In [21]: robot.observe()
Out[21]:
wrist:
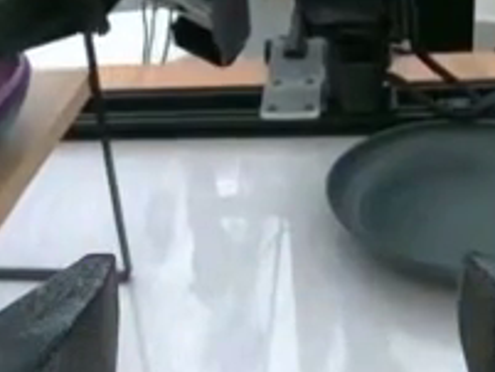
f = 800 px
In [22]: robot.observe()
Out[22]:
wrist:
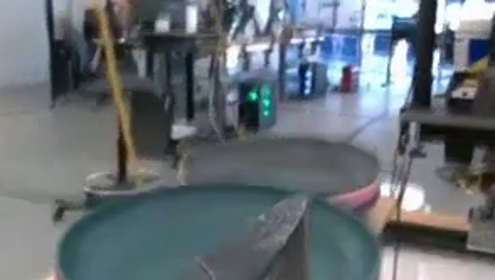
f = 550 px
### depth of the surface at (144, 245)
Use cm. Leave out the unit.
39.3

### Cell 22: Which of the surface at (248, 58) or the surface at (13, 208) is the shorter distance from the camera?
surface at (13, 208)

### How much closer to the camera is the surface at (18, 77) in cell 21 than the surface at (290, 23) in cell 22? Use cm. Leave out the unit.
456.3

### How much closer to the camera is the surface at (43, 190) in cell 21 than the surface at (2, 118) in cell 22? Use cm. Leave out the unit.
422.6

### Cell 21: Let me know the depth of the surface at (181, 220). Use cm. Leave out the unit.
57.5

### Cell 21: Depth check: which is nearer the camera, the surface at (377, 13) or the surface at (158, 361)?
surface at (158, 361)

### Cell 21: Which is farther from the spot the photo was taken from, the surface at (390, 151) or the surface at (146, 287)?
surface at (390, 151)

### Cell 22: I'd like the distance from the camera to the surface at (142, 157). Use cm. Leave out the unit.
367.0

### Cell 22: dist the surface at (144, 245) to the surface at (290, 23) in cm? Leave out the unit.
467.5

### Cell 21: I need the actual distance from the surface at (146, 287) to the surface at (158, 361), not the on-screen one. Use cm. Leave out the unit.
6.9

